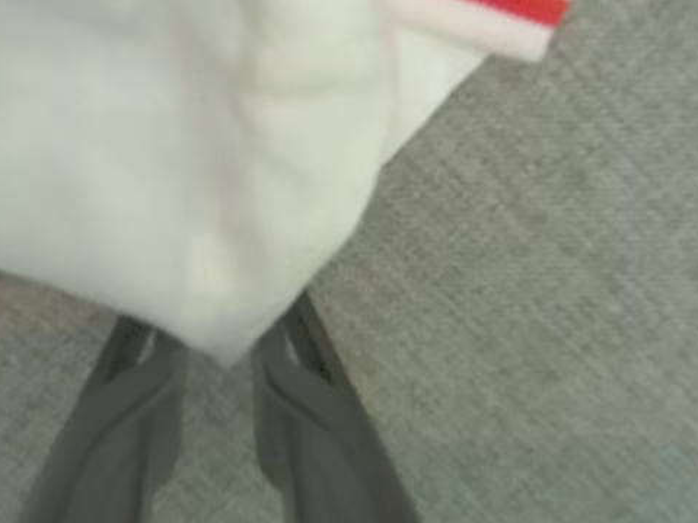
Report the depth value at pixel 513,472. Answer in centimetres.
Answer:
10.8 centimeters
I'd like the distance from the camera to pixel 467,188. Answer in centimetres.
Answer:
9.4 centimeters
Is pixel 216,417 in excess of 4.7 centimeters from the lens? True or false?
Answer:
true
